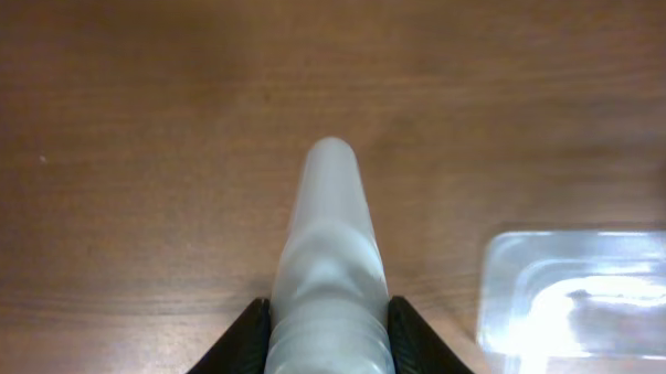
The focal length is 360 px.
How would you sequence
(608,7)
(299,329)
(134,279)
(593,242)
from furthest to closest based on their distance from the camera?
(134,279), (593,242), (608,7), (299,329)

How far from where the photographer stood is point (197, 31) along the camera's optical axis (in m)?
0.27

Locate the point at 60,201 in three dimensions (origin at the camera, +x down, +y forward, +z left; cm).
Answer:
(1.2, 29.7, 22.8)

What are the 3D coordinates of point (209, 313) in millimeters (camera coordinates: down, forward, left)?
(111, 312, 108)

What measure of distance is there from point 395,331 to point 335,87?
0.22m

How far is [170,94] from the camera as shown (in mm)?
276

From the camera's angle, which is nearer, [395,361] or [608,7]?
[395,361]

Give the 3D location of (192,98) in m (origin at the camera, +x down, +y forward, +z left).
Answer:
(-0.068, 0.276, 0.108)

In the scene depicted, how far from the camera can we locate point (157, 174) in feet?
0.95

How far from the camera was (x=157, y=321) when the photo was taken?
316 mm

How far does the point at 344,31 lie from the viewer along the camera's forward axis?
0.26 metres

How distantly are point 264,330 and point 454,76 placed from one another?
0.790ft

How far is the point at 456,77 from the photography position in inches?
10.47

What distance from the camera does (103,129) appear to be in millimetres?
283

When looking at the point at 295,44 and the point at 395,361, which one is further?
the point at 295,44

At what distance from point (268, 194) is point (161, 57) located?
0.431 ft

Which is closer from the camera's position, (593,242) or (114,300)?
(593,242)

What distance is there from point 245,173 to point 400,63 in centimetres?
14.6

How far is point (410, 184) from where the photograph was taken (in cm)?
28.3

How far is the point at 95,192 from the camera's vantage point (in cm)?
29.4

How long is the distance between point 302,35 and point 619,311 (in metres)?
0.34

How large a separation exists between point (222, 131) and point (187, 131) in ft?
0.09

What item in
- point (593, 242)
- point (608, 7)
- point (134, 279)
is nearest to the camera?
point (608, 7)
